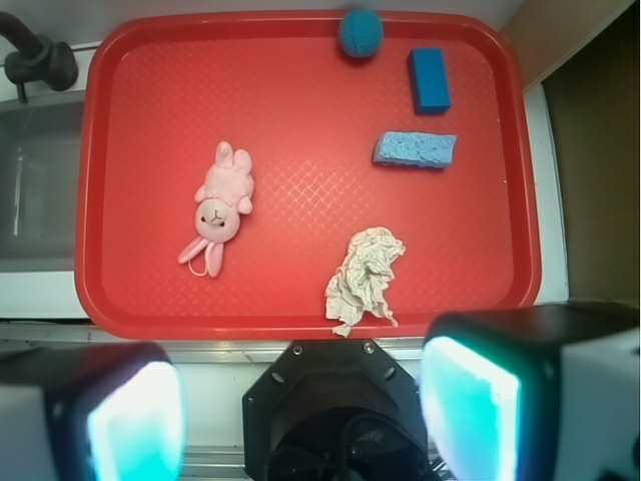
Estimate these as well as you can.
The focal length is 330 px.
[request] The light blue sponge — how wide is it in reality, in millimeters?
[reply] That'd be about 29mm.
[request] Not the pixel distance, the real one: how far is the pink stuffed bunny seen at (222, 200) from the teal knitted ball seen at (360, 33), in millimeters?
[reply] 190mm or so.
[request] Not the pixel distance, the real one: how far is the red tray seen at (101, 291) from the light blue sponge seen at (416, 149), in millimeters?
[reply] Looks like 305mm.
